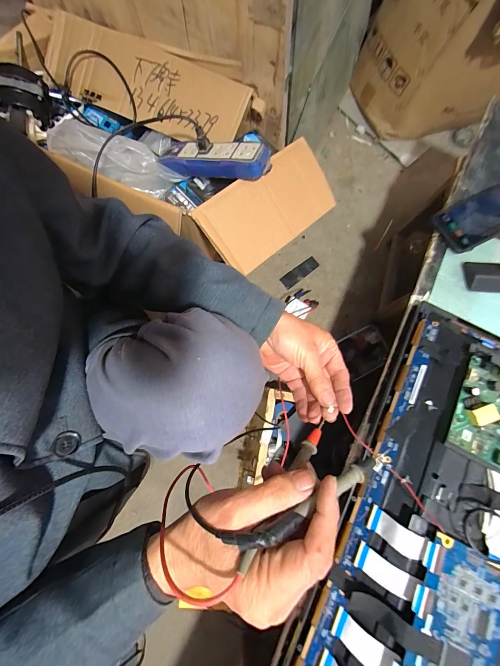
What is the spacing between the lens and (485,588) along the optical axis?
1.058 feet

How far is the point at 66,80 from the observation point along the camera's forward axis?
1.476ft

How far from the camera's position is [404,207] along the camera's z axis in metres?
0.75

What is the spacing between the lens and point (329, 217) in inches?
29.52

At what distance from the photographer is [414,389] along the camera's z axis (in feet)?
1.25

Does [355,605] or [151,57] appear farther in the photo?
[151,57]

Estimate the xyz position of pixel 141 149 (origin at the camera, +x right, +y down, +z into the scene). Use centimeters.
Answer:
(-18.7, -32.3, 44.1)

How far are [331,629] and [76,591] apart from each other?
0.27 m

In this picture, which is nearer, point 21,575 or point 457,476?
point 21,575

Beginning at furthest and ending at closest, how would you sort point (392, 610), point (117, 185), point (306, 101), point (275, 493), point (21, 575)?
point (306, 101) → point (117, 185) → point (392, 610) → point (21, 575) → point (275, 493)

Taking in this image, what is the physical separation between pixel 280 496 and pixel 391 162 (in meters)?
0.95

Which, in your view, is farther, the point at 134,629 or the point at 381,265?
the point at 381,265

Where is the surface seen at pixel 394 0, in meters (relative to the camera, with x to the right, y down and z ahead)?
(0.365, -0.845, 0.593)

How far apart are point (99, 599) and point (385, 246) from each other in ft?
2.71

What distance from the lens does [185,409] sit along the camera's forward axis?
0.19m

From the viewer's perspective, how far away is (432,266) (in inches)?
17.13

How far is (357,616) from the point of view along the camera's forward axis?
33.7 centimetres

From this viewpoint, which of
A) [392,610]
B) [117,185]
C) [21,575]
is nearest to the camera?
[21,575]

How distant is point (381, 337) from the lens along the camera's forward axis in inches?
26.35

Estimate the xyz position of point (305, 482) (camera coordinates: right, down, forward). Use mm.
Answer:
(43, 111, 229)

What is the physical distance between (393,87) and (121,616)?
3.578 ft

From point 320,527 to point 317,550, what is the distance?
13 mm

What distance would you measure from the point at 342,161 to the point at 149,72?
0.57 m
